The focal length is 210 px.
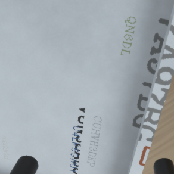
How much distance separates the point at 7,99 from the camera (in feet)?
0.468

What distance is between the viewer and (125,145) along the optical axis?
134 millimetres

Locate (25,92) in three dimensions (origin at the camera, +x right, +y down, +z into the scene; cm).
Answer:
(-3.7, 0.3, 13.6)

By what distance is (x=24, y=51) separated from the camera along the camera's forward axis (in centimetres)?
12.3

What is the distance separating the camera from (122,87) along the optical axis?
0.379ft

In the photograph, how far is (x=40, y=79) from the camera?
12.9cm

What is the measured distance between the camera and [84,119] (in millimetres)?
134

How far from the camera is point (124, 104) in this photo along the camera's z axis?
0.394ft

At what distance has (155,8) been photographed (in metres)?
0.093

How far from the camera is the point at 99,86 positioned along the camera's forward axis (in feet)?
0.393
